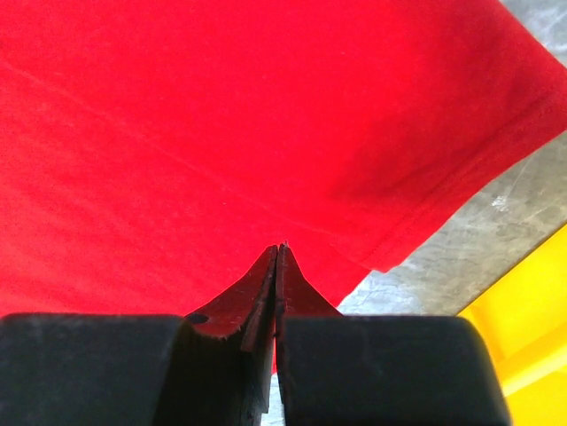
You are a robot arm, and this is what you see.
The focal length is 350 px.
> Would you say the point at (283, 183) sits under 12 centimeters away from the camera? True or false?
false
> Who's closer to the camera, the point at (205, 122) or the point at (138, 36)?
the point at (138, 36)
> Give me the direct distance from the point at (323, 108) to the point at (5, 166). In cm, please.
about 15.7 centimeters
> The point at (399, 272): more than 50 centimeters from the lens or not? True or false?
false
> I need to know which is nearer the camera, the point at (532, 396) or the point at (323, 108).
the point at (323, 108)
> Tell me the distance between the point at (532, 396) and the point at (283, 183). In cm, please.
about 23.6 centimeters
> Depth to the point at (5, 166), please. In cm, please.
about 16.9 centimeters
